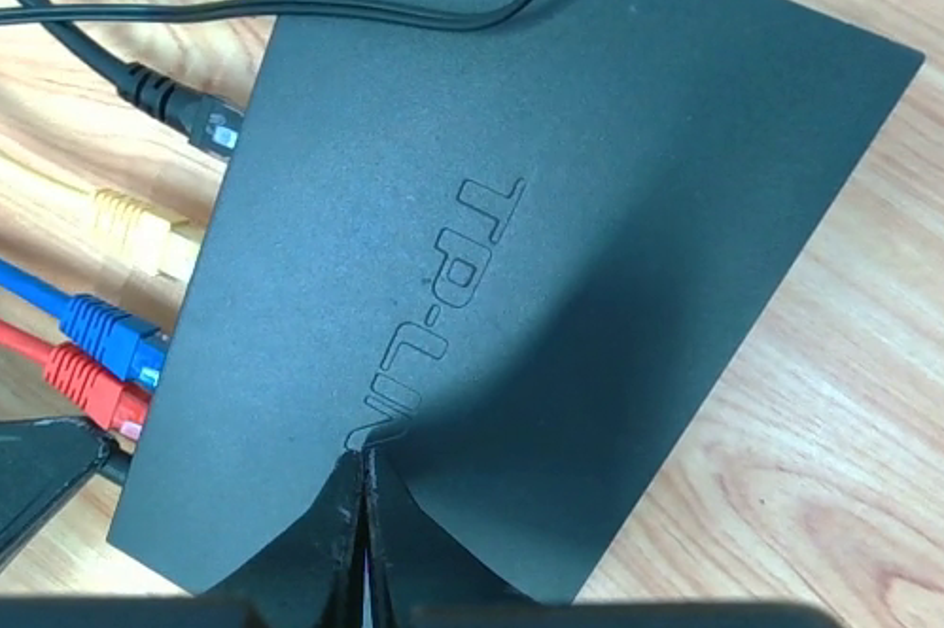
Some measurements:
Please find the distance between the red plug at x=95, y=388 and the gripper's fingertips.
About 7.3 cm from the red plug at x=95, y=388.
